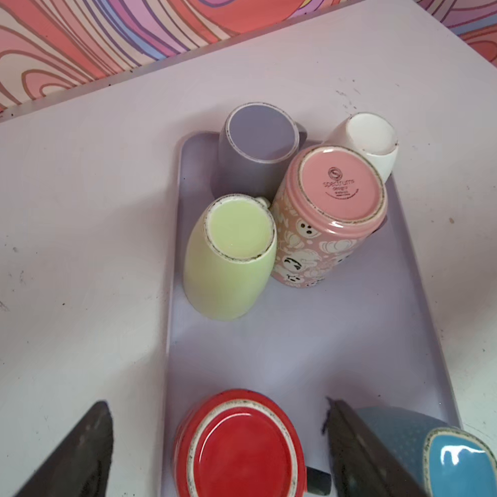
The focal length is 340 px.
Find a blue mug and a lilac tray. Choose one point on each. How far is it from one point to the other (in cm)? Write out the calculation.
Blue mug: pixel (449, 461), depth ≈ 20.7 cm
Lilac tray: pixel (342, 340), depth ≈ 33.7 cm
Gap across the image ≈ 3.5 cm
Depth gap = 33.7 − 20.7 = 13.0 cm
Total distance = √(gap across the image² + depth gap²) = √(3.5² + 13.0²) = 13.5 cm
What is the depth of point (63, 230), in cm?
35.7
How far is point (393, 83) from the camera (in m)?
0.526
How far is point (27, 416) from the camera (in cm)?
28.1
